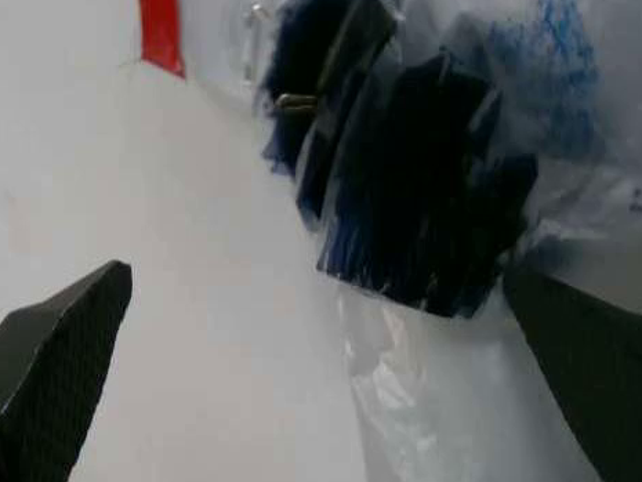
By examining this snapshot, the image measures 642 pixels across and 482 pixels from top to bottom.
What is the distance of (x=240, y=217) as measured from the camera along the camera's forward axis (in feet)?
0.70

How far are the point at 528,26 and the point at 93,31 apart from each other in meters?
0.19

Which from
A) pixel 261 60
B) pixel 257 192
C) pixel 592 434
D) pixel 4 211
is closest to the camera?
pixel 592 434

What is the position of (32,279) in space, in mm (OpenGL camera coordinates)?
(-260, -26, -373)

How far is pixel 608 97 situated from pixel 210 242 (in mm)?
173

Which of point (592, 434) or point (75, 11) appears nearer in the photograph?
point (592, 434)

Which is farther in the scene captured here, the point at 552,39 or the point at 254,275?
the point at 254,275

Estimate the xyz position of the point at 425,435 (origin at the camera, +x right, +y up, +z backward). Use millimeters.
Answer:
(46, -65, -203)

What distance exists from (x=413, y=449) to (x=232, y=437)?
0.474ft

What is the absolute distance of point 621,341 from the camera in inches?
3.41

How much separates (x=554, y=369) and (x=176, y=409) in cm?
29.0

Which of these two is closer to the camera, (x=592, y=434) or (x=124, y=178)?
(x=592, y=434)

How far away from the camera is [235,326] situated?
0.25 metres

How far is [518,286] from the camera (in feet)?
0.39

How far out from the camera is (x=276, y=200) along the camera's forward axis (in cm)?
19.8

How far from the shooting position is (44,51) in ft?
0.78

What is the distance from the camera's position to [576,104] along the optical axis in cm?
12.3

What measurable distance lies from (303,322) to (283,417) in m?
0.07

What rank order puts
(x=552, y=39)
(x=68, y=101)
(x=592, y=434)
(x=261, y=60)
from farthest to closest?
1. (x=68, y=101)
2. (x=261, y=60)
3. (x=552, y=39)
4. (x=592, y=434)

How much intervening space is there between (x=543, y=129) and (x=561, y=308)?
0.132 feet

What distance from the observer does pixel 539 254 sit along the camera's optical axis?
0.14 m

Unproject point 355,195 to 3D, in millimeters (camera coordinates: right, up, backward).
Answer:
(8, 9, -118)

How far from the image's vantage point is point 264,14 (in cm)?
15.9
